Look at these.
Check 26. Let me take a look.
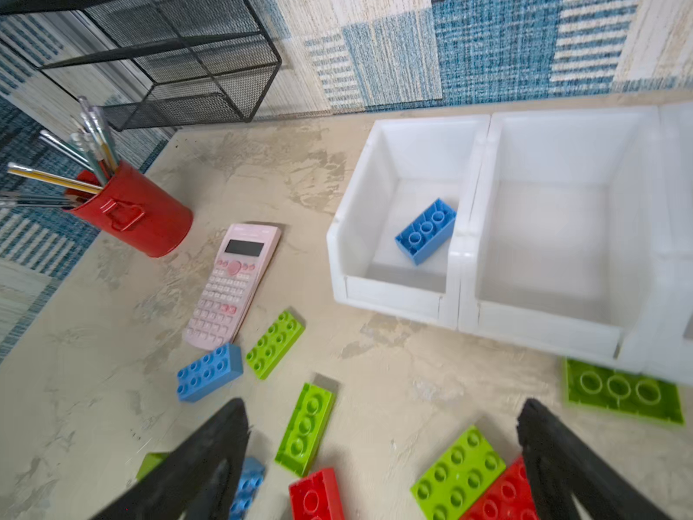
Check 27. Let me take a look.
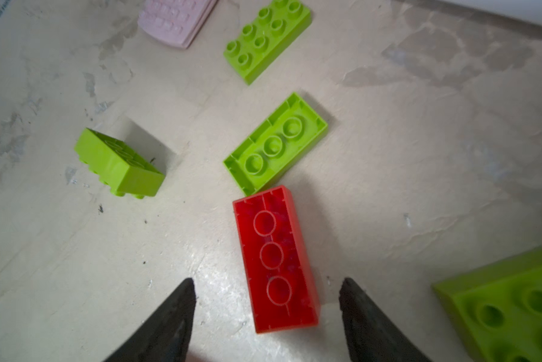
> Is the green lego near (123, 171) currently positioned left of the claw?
Yes.
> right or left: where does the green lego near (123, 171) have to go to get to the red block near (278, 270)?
Right.
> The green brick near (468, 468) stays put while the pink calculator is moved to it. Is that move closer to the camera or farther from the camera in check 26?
Closer.
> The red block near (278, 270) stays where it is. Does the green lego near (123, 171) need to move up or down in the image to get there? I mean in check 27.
Down.
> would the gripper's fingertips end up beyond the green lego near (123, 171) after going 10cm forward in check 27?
Yes.
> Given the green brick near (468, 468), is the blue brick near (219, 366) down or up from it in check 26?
Up.
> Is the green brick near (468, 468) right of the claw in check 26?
Yes.
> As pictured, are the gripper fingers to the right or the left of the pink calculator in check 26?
Right.
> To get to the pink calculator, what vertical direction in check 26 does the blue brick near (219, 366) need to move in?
Up.
